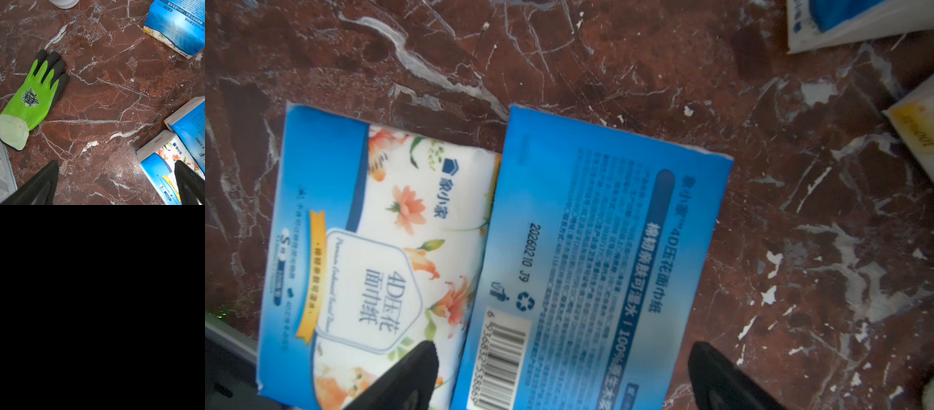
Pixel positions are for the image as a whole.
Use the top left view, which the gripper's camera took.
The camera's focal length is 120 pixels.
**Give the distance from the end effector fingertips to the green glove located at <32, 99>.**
0.289 m.

